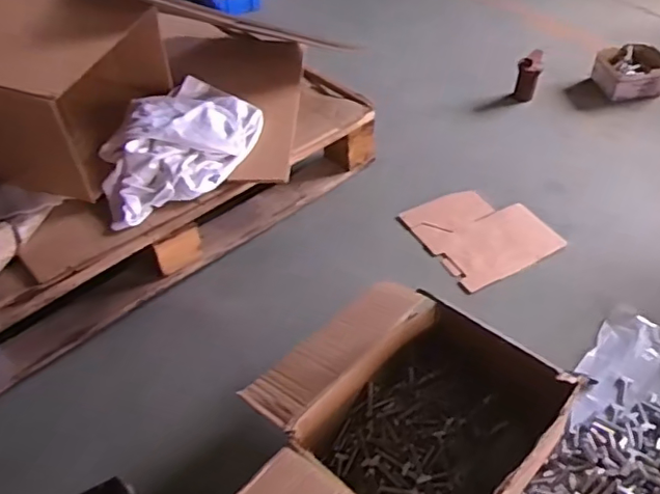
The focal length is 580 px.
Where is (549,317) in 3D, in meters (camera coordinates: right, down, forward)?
(0.429, 0.137, 1.128)

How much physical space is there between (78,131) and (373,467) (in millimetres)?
745

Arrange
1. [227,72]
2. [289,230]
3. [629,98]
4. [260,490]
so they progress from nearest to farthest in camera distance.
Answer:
[260,490], [289,230], [227,72], [629,98]

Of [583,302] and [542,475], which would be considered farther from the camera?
[583,302]

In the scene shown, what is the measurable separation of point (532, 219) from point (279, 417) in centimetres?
78.6

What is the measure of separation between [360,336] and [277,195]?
547mm

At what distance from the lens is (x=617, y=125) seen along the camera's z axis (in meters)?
1.557

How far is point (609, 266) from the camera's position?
1.197 metres

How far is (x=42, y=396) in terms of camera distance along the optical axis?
983 mm

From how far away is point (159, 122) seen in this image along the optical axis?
112.1 cm

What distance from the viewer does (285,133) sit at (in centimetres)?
121.2

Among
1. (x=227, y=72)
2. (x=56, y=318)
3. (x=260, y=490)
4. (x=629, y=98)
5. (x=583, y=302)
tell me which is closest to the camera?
(x=260, y=490)

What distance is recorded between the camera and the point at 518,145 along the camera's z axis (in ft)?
4.967

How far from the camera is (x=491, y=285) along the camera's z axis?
3.858ft

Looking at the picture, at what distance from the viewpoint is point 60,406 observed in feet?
3.241

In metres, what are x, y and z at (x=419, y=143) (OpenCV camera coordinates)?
(0.232, -0.266, 1.488)

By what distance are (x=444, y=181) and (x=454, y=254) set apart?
0.245m

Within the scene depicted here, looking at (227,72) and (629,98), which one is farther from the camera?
(629,98)

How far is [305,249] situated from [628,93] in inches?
42.47

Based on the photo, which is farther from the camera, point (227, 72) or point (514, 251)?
point (227, 72)

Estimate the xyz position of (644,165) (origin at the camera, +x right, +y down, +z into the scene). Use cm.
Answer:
(78.3, -20.3, 143.4)

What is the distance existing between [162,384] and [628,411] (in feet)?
2.645

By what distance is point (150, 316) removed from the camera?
3.621 ft
